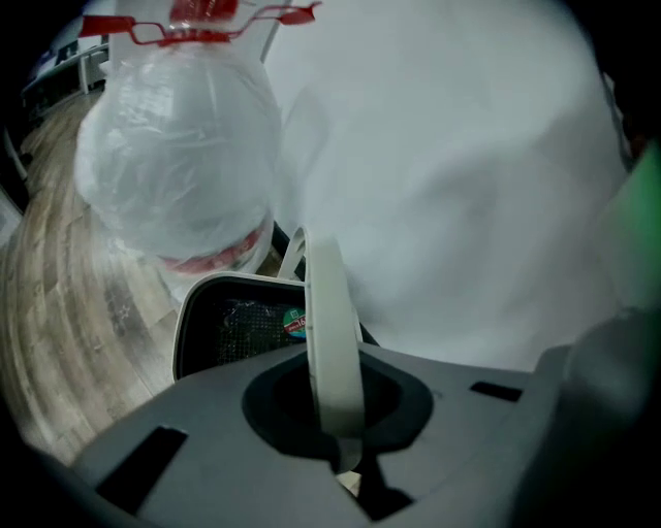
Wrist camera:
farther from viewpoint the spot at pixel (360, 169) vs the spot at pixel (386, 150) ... spot at pixel (360, 169)
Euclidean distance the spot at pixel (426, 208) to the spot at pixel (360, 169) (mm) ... 112
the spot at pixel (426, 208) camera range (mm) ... 184
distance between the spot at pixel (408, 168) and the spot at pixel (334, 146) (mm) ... 125
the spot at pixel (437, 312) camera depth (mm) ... 240
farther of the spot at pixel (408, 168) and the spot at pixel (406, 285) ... spot at pixel (406, 285)
